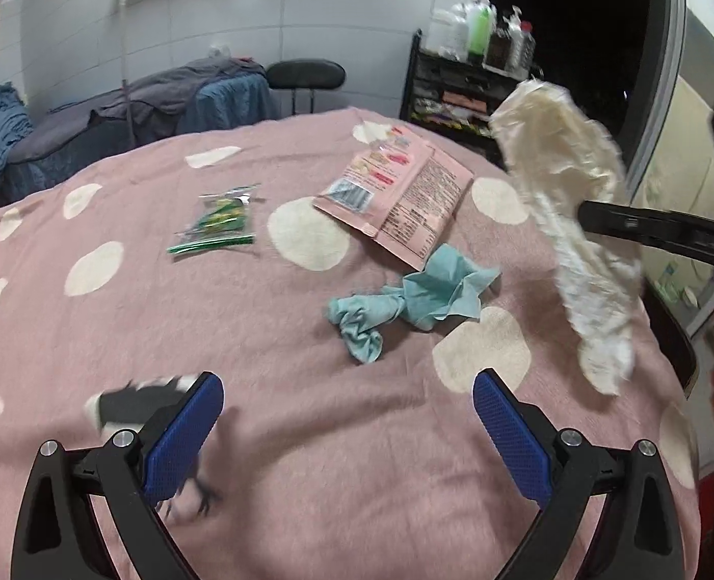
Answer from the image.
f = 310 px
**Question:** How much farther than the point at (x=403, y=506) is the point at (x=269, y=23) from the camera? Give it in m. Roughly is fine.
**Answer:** Just about 0.80 metres.

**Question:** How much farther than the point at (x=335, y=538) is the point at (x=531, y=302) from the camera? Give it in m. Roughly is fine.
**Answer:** Just about 0.10 metres.

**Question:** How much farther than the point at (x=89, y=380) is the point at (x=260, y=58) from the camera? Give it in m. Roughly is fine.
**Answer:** Just about 0.89 metres.

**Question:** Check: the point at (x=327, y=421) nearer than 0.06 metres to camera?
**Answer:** no

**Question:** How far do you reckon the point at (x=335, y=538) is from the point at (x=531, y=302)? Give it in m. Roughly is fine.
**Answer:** Best guess: 0.19 metres.

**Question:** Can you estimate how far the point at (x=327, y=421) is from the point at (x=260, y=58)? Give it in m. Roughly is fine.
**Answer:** About 1.44 metres.

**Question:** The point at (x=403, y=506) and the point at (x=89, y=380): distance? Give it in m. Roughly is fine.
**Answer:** About 0.19 metres apart.

